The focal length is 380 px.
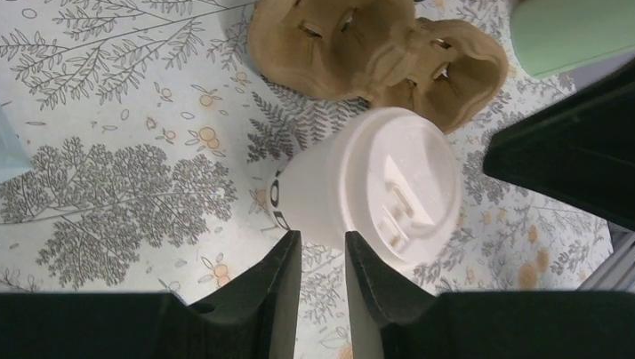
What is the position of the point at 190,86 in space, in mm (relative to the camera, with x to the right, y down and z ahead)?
(-88, -64, 269)

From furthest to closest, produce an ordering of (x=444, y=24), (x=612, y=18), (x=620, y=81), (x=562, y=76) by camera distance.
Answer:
(x=562, y=76), (x=612, y=18), (x=444, y=24), (x=620, y=81)

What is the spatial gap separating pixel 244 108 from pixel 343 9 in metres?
0.110

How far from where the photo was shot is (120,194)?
24.1 centimetres

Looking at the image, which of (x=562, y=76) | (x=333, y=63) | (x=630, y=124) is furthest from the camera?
(x=562, y=76)

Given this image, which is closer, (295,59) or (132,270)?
(132,270)

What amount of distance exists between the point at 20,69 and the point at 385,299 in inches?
9.75

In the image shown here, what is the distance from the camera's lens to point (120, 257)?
9.36 inches

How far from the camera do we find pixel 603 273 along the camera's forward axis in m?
0.552

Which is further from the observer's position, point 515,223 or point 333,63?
point 515,223

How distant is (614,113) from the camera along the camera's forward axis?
0.150 metres

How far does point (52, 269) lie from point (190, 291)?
7.9cm

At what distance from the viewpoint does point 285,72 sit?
0.288m

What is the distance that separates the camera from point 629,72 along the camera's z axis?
0.561ft

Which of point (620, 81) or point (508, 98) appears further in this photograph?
point (508, 98)

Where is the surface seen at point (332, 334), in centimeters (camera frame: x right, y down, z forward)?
(1.2, 12.6, 30.9)

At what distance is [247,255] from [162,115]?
113 mm

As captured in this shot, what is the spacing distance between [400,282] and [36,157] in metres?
0.225

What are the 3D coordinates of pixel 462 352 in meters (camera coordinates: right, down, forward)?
(0.012, 0.014, 0.031)

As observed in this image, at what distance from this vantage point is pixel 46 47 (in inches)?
9.00

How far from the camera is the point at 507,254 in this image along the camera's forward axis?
43.6 centimetres

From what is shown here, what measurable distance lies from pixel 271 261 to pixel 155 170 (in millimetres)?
174

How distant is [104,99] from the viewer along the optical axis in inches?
9.49
